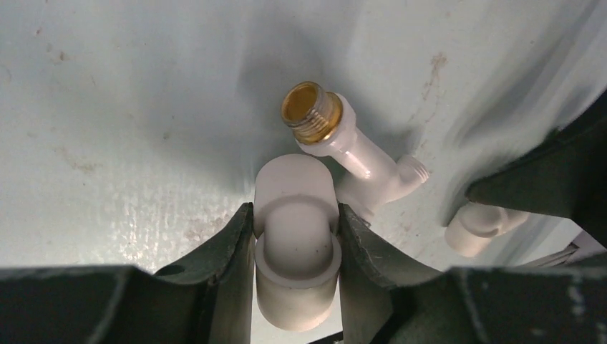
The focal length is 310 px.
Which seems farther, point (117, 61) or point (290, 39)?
point (290, 39)

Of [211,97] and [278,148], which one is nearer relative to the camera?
[211,97]

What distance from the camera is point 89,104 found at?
0.101 m

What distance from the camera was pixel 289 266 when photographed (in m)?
0.107

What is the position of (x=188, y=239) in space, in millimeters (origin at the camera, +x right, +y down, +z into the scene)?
(-58, 33, 153)

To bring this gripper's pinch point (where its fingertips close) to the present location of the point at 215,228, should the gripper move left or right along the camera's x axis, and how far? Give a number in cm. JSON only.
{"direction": "left", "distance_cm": 4.4}

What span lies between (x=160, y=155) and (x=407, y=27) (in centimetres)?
12.2

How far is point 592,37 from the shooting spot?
217 millimetres

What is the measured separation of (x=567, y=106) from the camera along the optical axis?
262mm

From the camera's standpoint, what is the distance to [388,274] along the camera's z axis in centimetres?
6.9

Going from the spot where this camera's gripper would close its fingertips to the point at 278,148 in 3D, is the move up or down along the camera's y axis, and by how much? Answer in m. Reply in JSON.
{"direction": "up", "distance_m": 0.029}

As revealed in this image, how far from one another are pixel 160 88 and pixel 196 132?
0.022 metres

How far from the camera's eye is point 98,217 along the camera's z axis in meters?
0.124

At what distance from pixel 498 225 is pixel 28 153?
0.291 m

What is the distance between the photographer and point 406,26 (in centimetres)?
14.0

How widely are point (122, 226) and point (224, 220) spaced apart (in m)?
0.045

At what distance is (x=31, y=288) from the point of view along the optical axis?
1.28 inches

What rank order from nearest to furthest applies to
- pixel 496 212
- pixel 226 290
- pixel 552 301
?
1. pixel 552 301
2. pixel 226 290
3. pixel 496 212

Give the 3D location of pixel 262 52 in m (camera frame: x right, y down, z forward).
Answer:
(-0.017, -0.046, 0.117)

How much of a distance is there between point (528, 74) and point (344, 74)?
152 millimetres

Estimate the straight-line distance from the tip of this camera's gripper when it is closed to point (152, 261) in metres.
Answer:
0.077

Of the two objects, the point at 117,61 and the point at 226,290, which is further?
the point at 117,61

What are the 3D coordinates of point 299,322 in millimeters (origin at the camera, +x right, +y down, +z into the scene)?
(-2, 58, 118)

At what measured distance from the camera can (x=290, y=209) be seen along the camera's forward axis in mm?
116

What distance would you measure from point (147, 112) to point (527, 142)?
294 mm

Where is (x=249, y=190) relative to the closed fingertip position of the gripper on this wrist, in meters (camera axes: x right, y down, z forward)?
(-0.025, -0.009, 0.003)

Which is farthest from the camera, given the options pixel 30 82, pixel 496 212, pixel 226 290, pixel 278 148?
pixel 496 212
